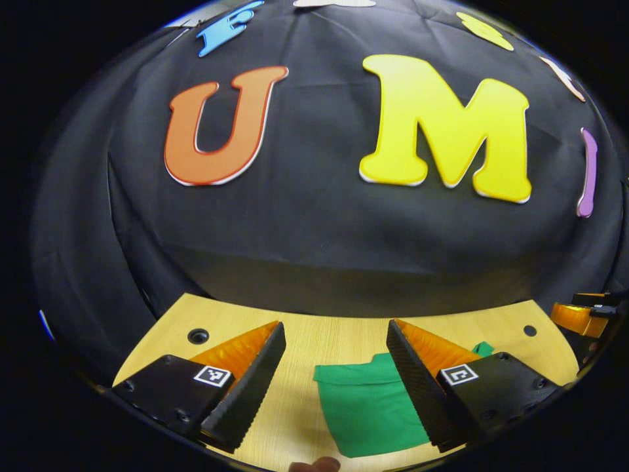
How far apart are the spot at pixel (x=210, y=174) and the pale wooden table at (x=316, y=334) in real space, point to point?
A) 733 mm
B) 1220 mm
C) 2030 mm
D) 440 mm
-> D
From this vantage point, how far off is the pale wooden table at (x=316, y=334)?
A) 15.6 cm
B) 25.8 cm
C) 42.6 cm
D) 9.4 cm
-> C
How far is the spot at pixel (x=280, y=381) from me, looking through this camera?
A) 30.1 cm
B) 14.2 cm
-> A
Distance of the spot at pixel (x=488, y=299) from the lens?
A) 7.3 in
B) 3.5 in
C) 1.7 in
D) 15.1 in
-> D
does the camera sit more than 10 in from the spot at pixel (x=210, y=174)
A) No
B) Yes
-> B
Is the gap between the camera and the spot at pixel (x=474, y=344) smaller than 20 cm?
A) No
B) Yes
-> A
